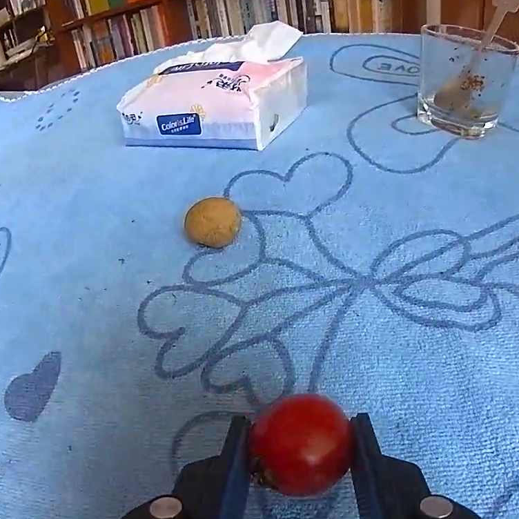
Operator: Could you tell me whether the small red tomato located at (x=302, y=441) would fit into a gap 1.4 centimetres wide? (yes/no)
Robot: no
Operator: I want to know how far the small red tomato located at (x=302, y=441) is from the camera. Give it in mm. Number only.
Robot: 104
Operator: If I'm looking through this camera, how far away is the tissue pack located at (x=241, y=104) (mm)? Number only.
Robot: 248
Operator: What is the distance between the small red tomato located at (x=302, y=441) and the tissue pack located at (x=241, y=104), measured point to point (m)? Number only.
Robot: 0.225
